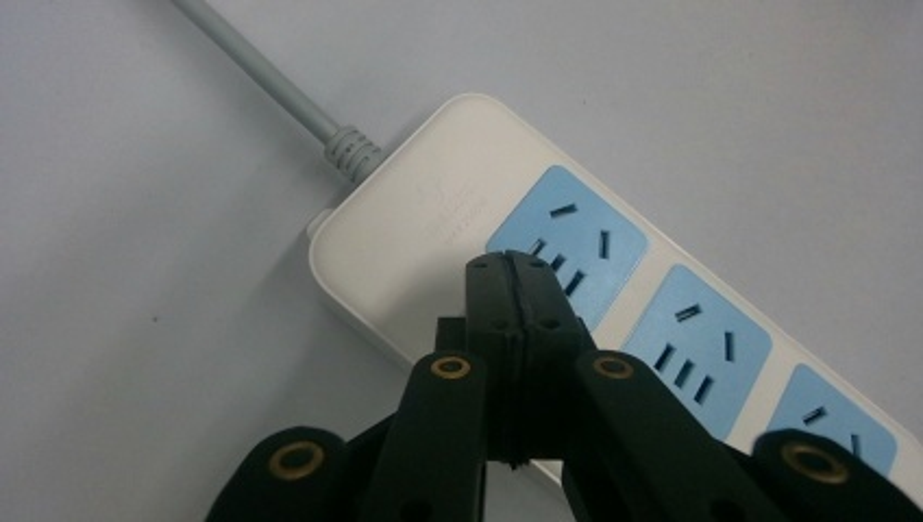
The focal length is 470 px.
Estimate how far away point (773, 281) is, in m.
0.165
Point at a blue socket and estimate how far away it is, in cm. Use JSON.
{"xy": [567, 240], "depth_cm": 12.2}
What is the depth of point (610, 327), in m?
0.118
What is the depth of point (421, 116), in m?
0.156
